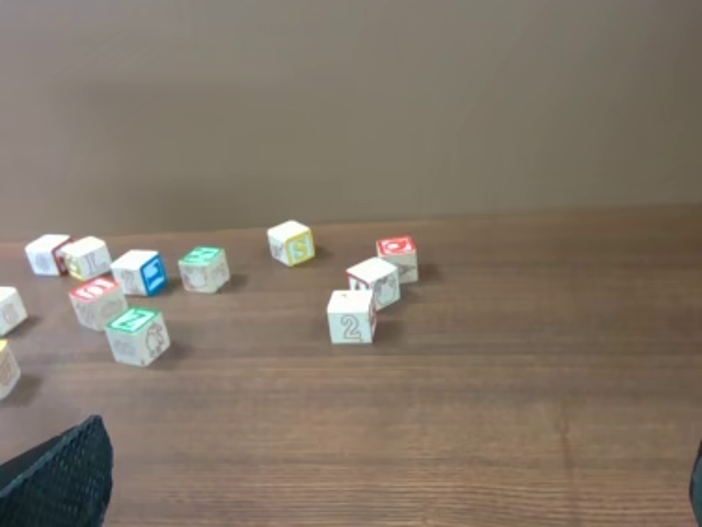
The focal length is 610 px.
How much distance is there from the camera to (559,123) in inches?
22.10

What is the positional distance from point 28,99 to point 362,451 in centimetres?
50.1

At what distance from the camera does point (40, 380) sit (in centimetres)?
45.6

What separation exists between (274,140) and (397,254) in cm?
19.3

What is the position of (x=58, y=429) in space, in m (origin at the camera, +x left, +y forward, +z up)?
(0.185, 0.407, -0.106)

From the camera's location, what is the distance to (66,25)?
1.898 ft

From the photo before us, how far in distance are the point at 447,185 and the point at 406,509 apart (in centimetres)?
36.4

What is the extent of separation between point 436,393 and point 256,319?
0.172 meters

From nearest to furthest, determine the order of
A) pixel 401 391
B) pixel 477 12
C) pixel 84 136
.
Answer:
1. pixel 401 391
2. pixel 477 12
3. pixel 84 136

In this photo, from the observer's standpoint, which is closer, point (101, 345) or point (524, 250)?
point (101, 345)

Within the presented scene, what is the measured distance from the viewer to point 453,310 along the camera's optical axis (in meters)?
0.472

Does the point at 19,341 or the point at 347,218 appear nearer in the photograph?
the point at 19,341

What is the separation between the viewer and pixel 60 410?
1.392ft

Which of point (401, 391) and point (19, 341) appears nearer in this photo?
point (401, 391)

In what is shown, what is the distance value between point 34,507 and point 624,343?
0.400 m

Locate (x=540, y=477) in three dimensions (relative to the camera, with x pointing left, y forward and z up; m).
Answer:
(-0.102, 0.319, -0.114)

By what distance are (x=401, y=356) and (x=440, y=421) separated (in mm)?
70

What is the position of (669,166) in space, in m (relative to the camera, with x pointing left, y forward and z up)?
(-0.315, 0.567, 0.095)

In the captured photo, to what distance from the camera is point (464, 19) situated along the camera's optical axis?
1.733 ft

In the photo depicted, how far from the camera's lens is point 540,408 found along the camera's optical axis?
364mm

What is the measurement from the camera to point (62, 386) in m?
0.448

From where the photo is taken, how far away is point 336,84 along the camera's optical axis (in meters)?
0.572

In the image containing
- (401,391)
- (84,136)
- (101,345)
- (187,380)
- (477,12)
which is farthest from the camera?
(84,136)
